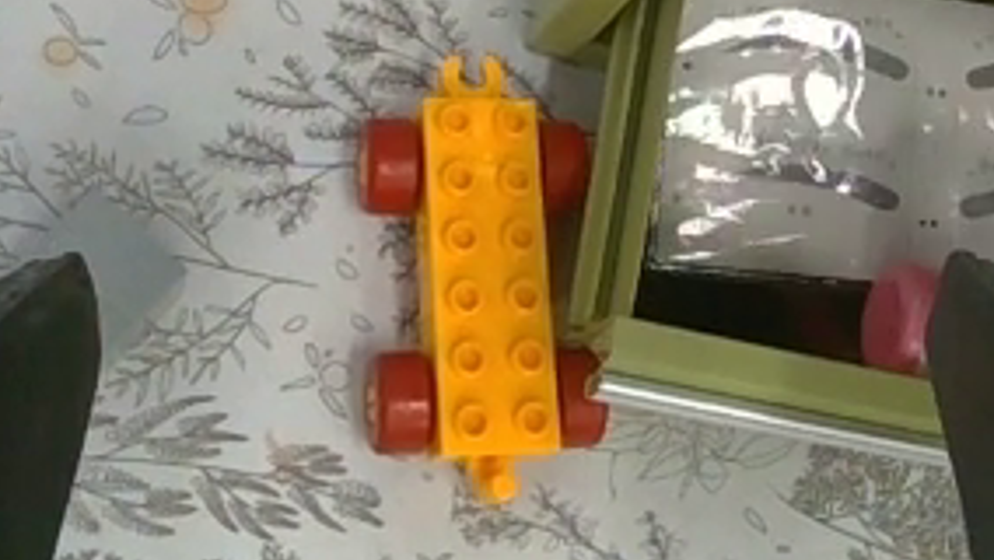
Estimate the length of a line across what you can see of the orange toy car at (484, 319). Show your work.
True size ≈ 11.0 cm
Edge pixels: (478, 81), (490, 497)
Size in pixels = √((490 - 478)² + (497 - 81)²) = 416 px
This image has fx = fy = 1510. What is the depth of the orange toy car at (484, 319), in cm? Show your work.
Depth = focal length · true size / size in pixels = 1510 · 11.0 / 416 = 39.9 cm
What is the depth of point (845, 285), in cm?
40.8
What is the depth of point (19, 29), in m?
0.41
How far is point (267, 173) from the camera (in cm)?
41.7
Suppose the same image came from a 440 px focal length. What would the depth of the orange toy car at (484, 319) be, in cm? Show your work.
Depth = focal length · true size / size in pixels = 440 · 11.0 / 416 = 11.6 cm
